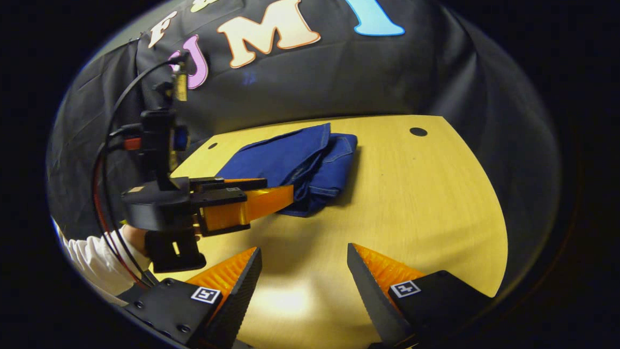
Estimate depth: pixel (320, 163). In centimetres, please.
Roughly 34.3 centimetres
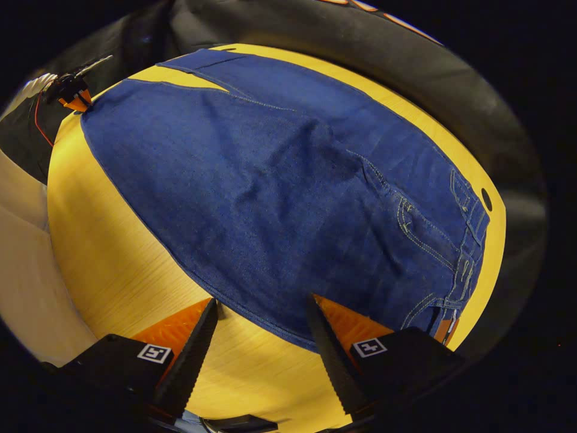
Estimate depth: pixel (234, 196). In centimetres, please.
Roughly 16.3 centimetres
